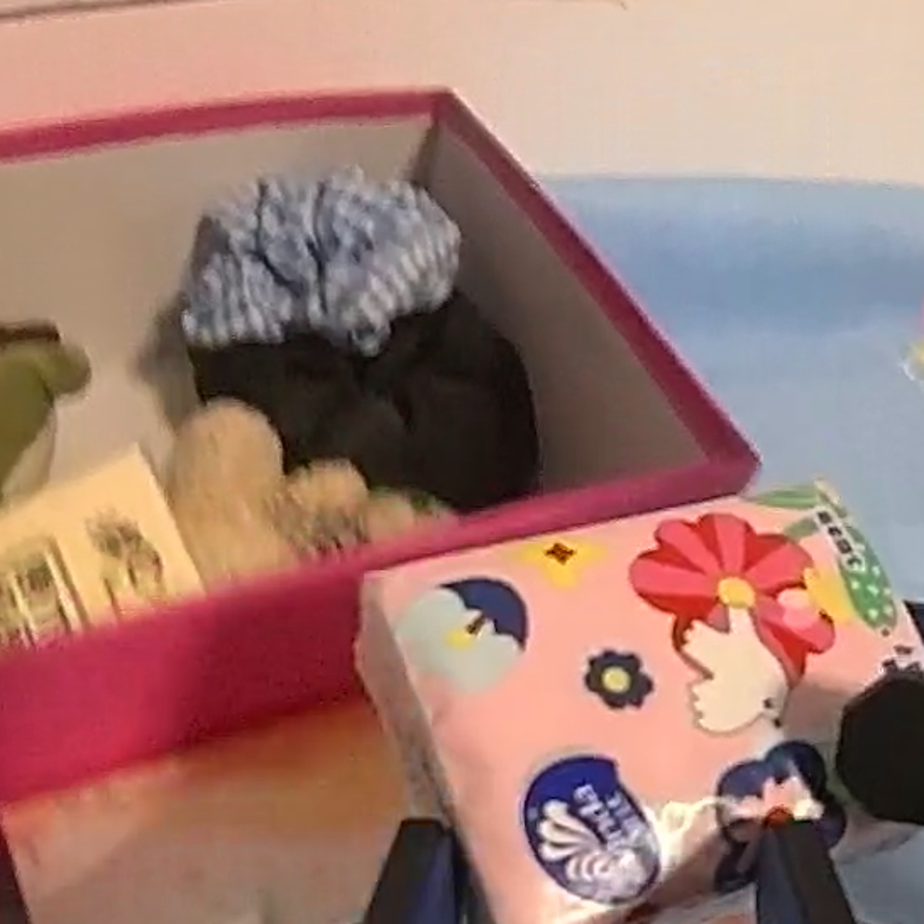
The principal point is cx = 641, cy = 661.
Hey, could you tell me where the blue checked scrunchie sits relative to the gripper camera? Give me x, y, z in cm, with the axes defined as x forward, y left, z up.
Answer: (27.6, 7.8, 9.6)
